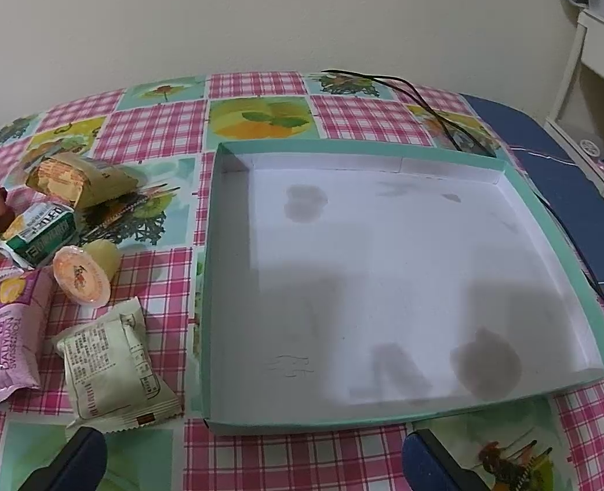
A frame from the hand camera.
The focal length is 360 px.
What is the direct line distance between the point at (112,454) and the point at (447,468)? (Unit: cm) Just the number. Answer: 16.3
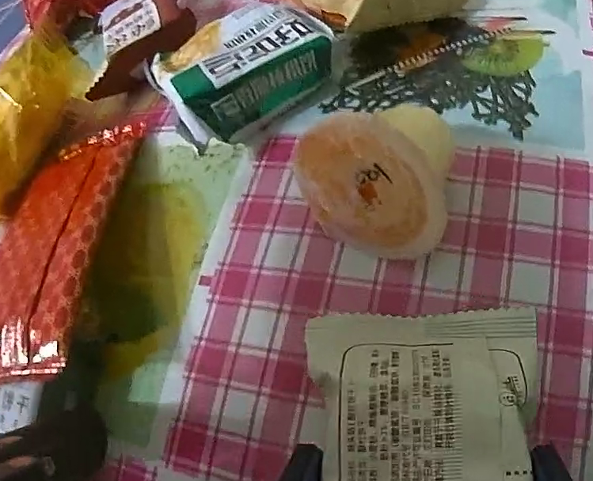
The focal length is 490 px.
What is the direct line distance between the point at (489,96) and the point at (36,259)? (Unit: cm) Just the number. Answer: 17.2
